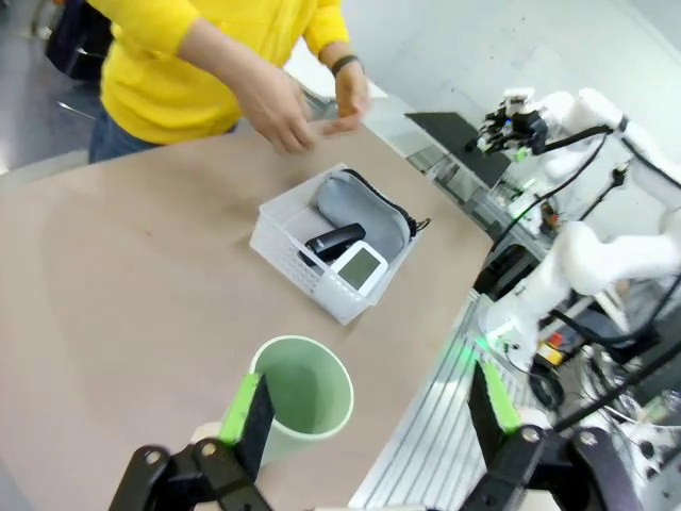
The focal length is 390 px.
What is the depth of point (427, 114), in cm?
215.9
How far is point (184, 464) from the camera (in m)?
0.09
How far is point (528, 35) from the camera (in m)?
2.57
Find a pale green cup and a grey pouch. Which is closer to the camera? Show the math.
Pale green cup: pixel (309, 380), depth ≈ 34.3 cm
Grey pouch: pixel (346, 199), depth ≈ 70.6 cm
Comparison: 34.3 < 70.6
Closer to the camera: pale green cup
